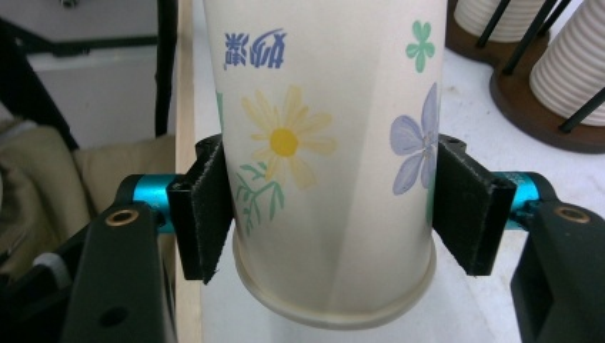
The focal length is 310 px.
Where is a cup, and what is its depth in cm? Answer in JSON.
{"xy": [326, 66], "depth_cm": 6.7}
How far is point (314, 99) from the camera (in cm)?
7.0
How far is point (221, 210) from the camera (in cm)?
9.0
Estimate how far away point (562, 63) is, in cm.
21.2
